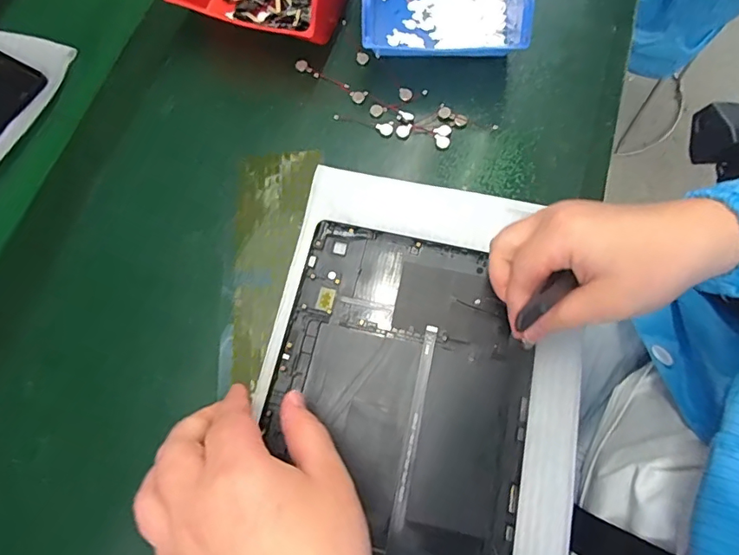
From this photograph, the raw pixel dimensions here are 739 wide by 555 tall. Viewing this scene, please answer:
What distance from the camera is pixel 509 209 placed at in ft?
1.104

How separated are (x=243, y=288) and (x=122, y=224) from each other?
0.096 metres

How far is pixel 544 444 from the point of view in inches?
11.81

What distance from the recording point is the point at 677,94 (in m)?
1.131

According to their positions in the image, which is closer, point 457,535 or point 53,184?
point 457,535

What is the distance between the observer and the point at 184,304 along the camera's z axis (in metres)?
0.331

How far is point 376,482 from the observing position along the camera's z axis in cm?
29.8

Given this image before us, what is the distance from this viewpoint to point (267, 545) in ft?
0.655

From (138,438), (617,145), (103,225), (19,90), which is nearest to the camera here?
(138,438)

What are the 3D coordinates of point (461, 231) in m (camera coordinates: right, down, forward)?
(0.063, -0.032, 0.334)

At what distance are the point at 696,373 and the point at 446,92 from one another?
28.5 centimetres

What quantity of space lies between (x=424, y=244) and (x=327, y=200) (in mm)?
74

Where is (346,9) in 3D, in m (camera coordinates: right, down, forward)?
(-0.019, -0.221, 0.393)

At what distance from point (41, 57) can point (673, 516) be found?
57.3cm

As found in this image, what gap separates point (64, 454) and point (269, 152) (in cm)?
22.6

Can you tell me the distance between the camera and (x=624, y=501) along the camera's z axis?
35.5cm

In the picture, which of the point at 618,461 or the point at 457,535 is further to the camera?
the point at 618,461

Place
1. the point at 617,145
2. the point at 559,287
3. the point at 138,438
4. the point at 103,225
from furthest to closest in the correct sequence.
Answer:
the point at 617,145 → the point at 103,225 → the point at 138,438 → the point at 559,287

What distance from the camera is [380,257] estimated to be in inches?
13.22

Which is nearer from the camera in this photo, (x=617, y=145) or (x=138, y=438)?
(x=138, y=438)

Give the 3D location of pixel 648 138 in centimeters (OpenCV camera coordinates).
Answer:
(67.6, -33.6, 114.2)

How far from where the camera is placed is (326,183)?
34.9 centimetres

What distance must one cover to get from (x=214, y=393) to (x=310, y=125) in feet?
0.659
